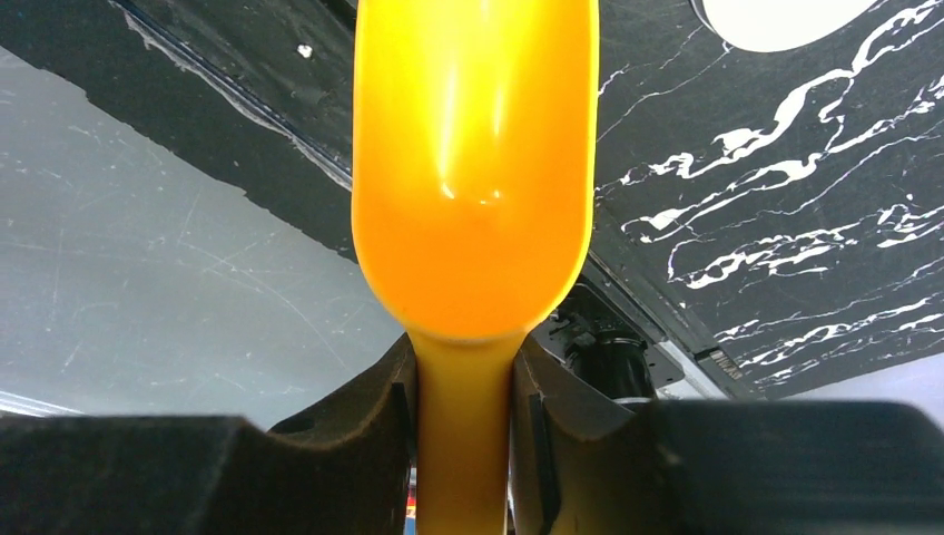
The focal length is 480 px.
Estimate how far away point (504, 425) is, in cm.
11.7
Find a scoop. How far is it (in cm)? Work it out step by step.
Position in the image: (477, 67)
Endpoints: (360, 264), (579, 268)
Apparent size = sqrt((579 - 360)^2 + (268 - 264)^2) = 219 px
Actual size ≈ 5.3 cm
Depth = focal length * actual size / apparent size = 480 * 5.3 / 219 = 11.6 cm
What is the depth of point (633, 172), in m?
0.273
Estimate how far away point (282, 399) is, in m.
0.474
